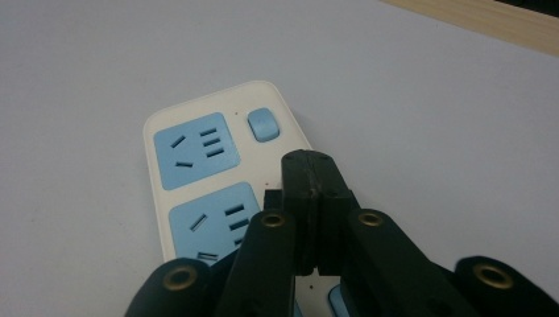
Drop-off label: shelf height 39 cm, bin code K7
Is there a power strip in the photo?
Yes, there is a power strip in view.
Which one's nearer, the spot at (121, 295) or the spot at (418, 42)?
The spot at (121, 295) is nearer.
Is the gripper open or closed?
The gripper looks closed, with its fingers together.
Depth to the spot at (268, 106), please.
Roughly 14.0cm.
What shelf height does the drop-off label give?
39 cm
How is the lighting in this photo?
The lighting is rather dim, and the gripper looks very dark.
